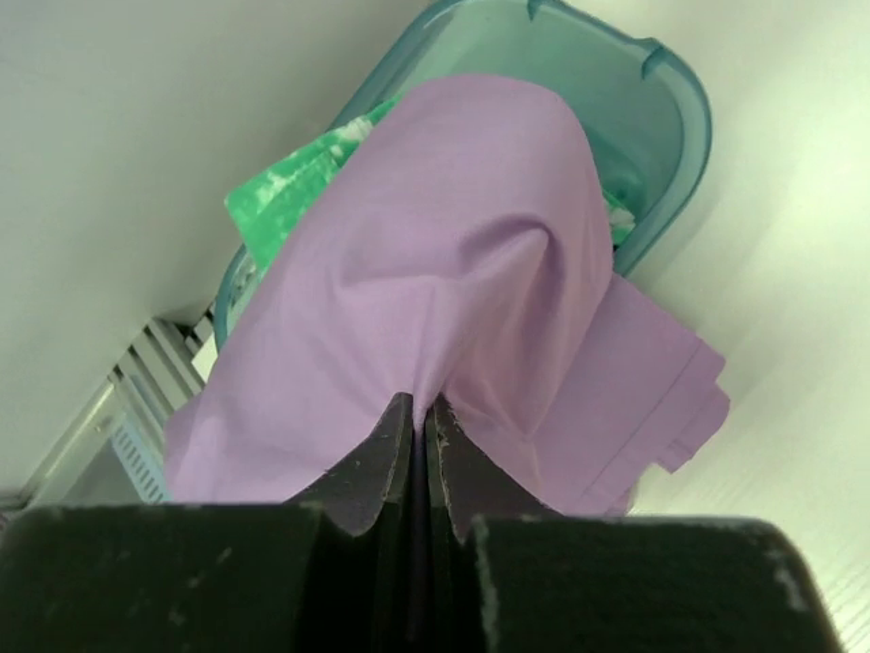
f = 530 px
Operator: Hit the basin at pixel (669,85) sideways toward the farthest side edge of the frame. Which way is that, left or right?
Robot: Left.
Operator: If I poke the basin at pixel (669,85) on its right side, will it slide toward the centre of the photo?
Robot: Yes.
